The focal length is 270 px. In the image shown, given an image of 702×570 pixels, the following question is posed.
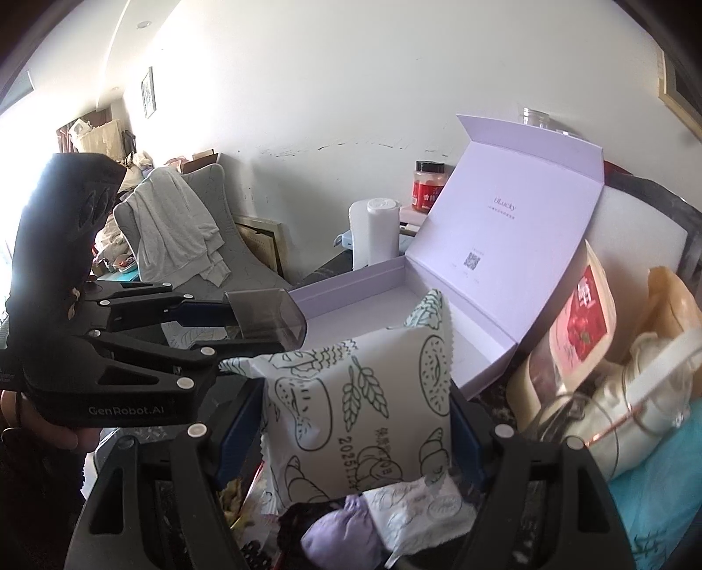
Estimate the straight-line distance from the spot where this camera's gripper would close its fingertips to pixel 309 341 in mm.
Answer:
237

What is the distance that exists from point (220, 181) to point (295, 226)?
35.8 cm

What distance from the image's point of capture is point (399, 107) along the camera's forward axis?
47.5 centimetres

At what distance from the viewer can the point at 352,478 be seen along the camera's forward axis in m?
0.079

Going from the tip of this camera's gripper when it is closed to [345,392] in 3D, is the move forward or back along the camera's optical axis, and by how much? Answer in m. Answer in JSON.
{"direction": "back", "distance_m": 0.049}

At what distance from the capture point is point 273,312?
0.166 metres

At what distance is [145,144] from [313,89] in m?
2.040

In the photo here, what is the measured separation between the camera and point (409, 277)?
423 mm

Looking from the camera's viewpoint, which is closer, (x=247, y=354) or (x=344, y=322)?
(x=247, y=354)

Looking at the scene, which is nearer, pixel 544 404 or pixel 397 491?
pixel 397 491

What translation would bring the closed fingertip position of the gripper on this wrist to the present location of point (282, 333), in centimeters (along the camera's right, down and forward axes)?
(-4.2, -1.8, 3.2)

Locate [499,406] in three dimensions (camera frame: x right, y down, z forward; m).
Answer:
(0.173, 0.120, 0.261)

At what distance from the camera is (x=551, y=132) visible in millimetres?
193

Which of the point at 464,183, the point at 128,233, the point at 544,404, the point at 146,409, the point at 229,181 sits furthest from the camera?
the point at 229,181

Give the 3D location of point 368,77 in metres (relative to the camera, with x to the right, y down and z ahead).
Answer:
(0.045, -0.523, 0.462)

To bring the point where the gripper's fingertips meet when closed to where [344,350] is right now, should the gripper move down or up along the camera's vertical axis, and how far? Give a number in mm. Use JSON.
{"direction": "up", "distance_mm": 20}

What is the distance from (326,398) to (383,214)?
356 millimetres

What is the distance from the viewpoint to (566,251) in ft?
0.725

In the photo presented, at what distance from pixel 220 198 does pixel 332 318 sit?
2.610ft

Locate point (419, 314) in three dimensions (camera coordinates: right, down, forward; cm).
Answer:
(2.7, 0.4, 10.1)

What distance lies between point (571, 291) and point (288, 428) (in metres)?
0.300

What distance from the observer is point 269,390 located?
0.090 metres

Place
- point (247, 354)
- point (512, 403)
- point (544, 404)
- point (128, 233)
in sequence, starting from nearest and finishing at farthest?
point (247, 354), point (544, 404), point (512, 403), point (128, 233)

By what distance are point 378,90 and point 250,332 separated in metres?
0.609

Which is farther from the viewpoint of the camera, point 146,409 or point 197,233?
point 197,233

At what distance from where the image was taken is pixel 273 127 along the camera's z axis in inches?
27.91

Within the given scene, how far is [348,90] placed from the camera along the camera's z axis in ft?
1.671
